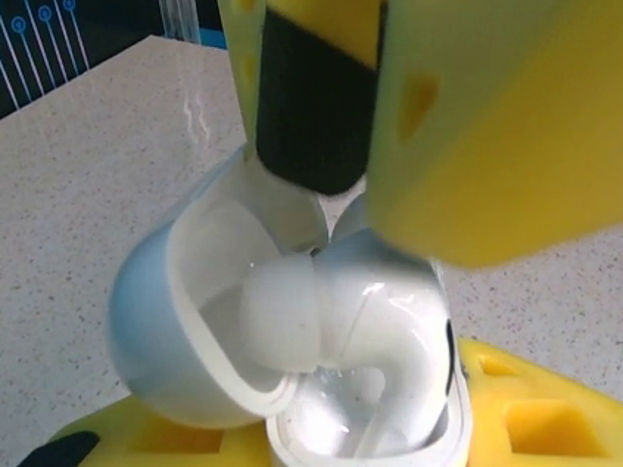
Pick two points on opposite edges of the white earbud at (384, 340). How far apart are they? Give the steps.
Physical size ~ 1.7 cm
Endpoints: (294, 372), (448, 319)
Size in the image = sqrt((448 - 294)**2 + (372 - 319)**2) = 163 px
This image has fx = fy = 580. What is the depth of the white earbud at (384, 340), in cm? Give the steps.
Depth = focal length * physical size / size in the image = 580 * 1.7 / 163 = 6.0 cm
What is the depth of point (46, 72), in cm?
67.4
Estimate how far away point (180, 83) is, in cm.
70.2
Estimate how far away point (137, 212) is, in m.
0.50
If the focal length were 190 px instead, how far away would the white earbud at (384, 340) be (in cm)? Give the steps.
Depth = focal length * physical size / size in the image = 190 * 1.7 / 163 = 2.0 cm
